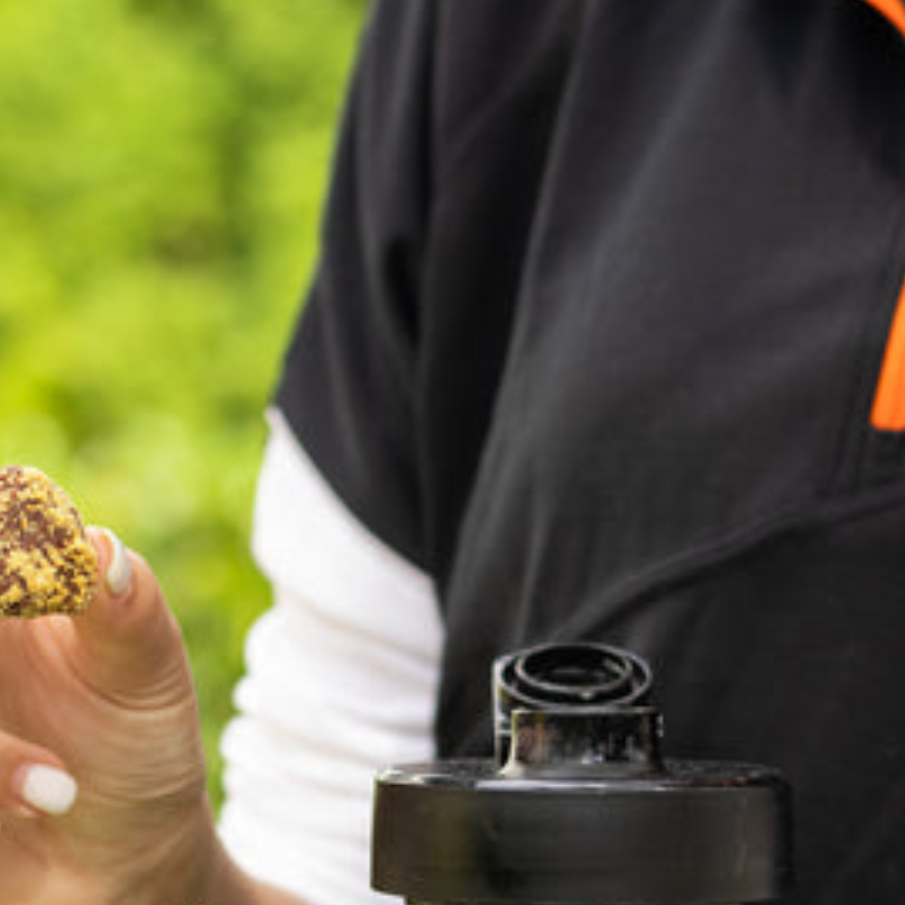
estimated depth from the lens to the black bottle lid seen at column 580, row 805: 74.1 centimetres.
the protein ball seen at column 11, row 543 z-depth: 80.1 centimetres.
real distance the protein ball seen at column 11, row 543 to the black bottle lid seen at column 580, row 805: 12.8 centimetres.
